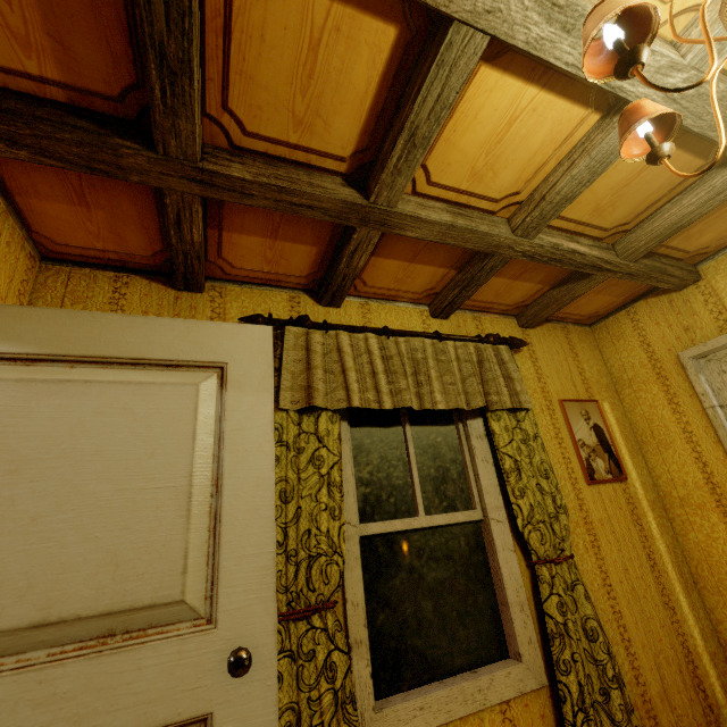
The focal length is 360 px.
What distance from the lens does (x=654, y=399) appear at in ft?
9.39

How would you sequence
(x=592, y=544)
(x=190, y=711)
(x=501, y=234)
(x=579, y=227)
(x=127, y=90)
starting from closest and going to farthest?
(x=190, y=711) < (x=127, y=90) < (x=501, y=234) < (x=579, y=227) < (x=592, y=544)

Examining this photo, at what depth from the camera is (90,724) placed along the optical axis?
2.39 feet

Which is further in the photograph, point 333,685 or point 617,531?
point 617,531

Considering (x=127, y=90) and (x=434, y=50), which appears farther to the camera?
(x=127, y=90)

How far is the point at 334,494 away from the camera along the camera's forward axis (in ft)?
5.97

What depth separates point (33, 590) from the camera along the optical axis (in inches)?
30.7

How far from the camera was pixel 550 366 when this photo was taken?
9.74ft

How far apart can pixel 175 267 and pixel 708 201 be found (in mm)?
2827

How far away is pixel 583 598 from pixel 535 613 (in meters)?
0.29

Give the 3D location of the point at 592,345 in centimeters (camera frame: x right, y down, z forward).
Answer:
(207, -16, 329)

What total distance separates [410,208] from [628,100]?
892 millimetres

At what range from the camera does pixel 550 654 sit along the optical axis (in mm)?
1993

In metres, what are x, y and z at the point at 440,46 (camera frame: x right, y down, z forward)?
(0.24, -1.00, 1.14)

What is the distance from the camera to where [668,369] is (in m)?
2.79

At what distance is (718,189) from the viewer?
72.7 inches

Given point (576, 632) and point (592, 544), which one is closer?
point (576, 632)

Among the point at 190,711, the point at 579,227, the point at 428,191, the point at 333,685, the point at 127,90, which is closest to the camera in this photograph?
the point at 190,711

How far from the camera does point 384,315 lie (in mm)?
2564

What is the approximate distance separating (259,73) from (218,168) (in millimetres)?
362

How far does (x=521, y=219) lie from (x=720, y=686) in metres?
3.16

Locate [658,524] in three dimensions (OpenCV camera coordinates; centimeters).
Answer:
(217, 118, 268)

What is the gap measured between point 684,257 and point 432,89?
2.41 meters
